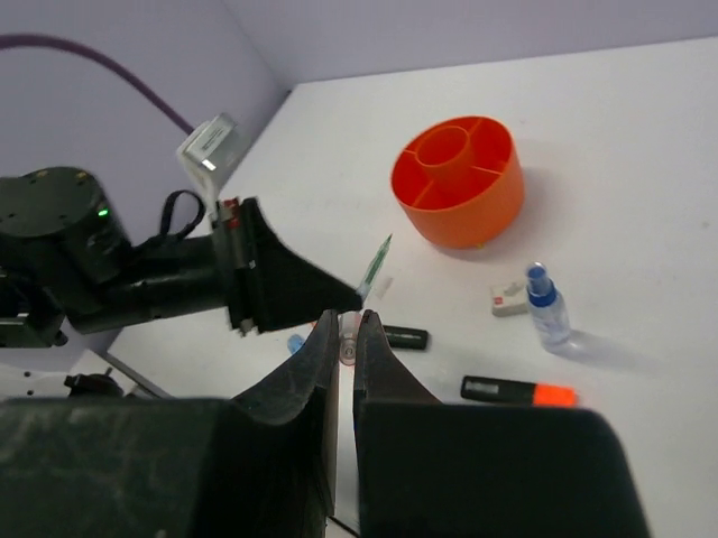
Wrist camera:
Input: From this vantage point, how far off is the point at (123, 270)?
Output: 29 centimeters
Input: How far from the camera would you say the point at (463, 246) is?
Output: 54 centimeters
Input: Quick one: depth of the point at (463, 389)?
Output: 44 centimeters
